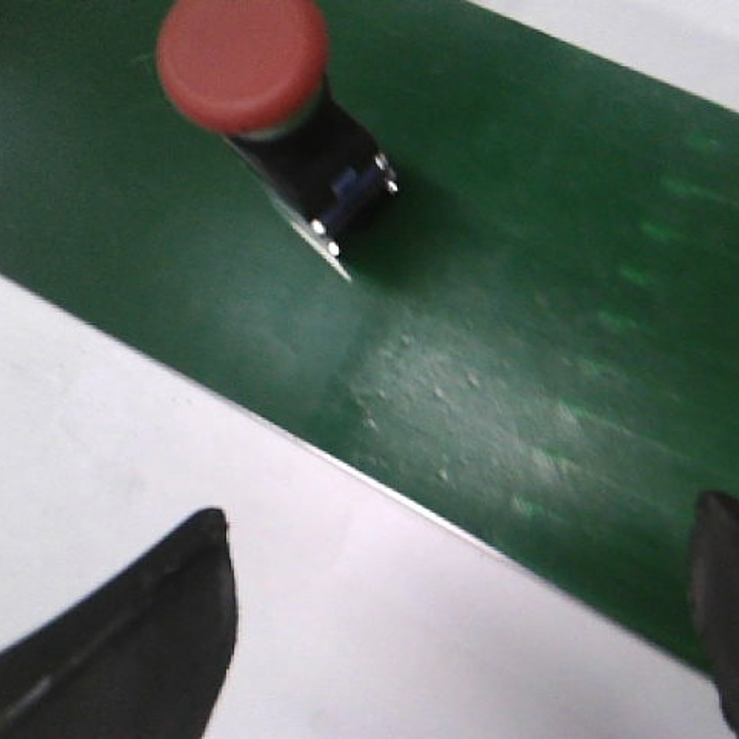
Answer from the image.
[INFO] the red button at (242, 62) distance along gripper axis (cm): 7.4
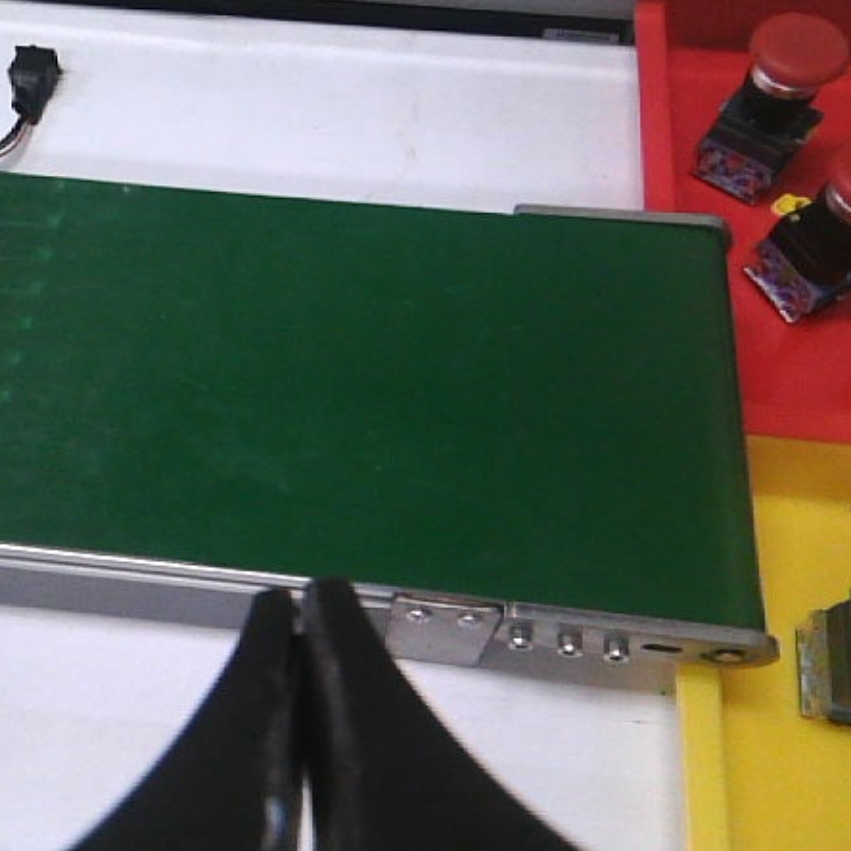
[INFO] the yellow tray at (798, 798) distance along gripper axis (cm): 15.6
